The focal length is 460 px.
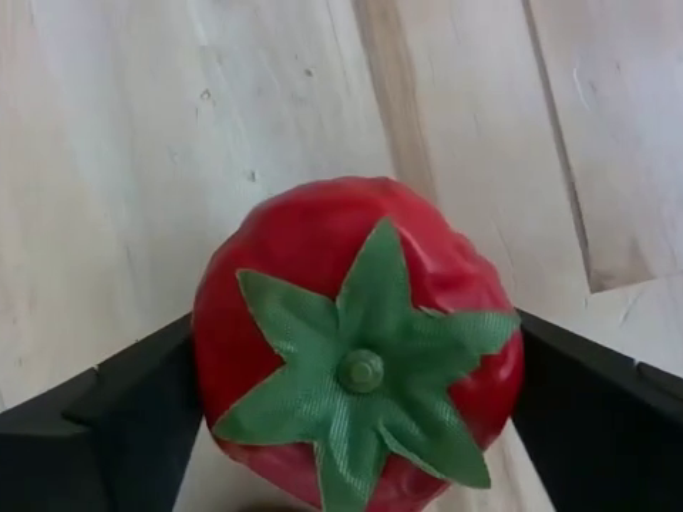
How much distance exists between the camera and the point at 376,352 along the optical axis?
0.241 feet

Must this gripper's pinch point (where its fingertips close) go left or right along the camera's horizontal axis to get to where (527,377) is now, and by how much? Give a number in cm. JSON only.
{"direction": "right", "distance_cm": 3.1}

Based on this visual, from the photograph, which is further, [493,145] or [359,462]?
[493,145]

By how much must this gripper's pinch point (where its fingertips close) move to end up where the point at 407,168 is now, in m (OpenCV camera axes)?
(0.013, -0.042, 0.019)

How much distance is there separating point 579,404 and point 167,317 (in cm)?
10.5

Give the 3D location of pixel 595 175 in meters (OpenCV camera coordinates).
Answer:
(0.069, -0.022, 0.128)

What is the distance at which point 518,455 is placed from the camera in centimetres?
13.4

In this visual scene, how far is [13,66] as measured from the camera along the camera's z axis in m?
0.127

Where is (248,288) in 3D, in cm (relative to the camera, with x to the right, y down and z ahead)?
(-1.5, 0.5, 7.5)

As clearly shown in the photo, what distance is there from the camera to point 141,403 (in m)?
0.067

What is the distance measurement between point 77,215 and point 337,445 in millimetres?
104

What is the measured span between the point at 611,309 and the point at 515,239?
33mm

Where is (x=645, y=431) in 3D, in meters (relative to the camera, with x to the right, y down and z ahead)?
(0.042, 0.024, 0.066)

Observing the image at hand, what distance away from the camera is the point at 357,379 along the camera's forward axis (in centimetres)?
7.2

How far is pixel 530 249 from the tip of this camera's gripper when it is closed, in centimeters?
5.5

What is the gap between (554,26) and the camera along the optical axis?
0.410 feet

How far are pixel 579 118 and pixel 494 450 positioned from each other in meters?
0.095

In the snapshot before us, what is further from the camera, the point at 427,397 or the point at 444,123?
the point at 444,123

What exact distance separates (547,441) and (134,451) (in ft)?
0.235

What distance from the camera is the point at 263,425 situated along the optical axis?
0.237 ft

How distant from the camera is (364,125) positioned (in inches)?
5.02

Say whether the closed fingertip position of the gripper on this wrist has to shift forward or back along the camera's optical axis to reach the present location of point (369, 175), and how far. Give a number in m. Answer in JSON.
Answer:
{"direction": "forward", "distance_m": 0.019}

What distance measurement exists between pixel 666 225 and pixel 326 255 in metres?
0.106

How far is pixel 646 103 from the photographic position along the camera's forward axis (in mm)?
126
